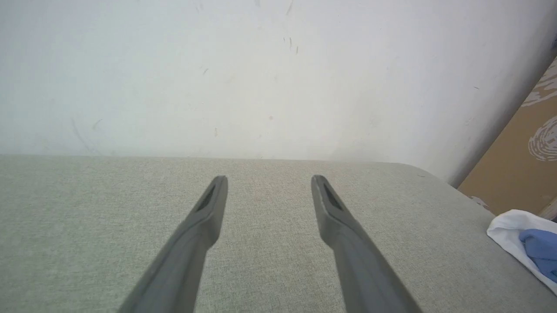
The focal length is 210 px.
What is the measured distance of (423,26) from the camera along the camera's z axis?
1.656 feet

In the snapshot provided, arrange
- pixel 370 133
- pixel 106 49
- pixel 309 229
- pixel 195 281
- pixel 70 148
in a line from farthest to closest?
1. pixel 370 133
2. pixel 70 148
3. pixel 106 49
4. pixel 309 229
5. pixel 195 281

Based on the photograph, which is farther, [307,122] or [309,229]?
[307,122]

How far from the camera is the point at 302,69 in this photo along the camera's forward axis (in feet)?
1.547

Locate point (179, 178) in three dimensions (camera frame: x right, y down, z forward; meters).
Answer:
(-0.139, 0.037, 0.306)

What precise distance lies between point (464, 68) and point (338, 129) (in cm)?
43.5

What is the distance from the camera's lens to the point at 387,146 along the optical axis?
2.242ft

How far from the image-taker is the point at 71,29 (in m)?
0.324

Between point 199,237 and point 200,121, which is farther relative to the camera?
point 200,121

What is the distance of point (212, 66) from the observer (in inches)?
16.35

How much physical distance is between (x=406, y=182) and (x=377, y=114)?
22.0 cm

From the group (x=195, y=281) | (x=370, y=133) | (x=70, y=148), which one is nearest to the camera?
(x=195, y=281)

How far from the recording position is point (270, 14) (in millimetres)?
398

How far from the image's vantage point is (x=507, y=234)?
31.6 cm

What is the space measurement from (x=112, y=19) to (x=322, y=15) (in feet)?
1.229

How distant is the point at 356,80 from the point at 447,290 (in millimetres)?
445

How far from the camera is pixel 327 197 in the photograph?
3.44 inches

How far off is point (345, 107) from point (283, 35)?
0.802 ft

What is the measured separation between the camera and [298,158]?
59.9cm

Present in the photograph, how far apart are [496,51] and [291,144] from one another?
2.335ft

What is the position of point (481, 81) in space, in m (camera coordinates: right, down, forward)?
(0.672, -0.233, 0.669)

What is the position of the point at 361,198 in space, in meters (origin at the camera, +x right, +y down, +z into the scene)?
(0.141, 0.078, 0.353)
